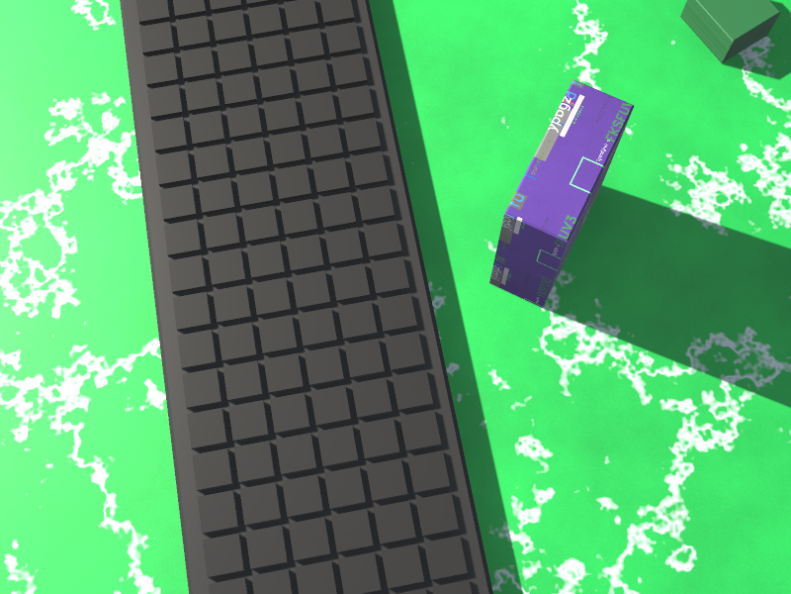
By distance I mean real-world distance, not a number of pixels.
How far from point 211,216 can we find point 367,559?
0.18 metres

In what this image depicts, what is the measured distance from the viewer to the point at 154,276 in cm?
49.4

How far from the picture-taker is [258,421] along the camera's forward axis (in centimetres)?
46.7

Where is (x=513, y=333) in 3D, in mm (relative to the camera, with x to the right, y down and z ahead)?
(57, 17, 496)

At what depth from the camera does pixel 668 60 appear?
0.54 meters

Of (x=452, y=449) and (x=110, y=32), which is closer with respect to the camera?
(x=452, y=449)

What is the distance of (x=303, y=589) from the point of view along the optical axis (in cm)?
44.2

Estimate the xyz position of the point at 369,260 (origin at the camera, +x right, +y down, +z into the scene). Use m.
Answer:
(-0.013, -0.017, 0.494)

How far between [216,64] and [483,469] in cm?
24.7

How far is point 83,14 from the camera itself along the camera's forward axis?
21.98 inches

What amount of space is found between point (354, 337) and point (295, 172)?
0.294 ft

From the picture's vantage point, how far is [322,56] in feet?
1.74

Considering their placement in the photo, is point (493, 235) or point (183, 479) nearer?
point (183, 479)

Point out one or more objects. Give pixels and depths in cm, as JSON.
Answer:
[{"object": "keyboard", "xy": [294, 307], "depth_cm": 48.7}]

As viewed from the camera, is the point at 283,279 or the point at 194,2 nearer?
the point at 283,279

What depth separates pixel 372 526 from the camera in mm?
454

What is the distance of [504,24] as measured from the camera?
21.76 inches

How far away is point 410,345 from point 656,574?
15.0cm
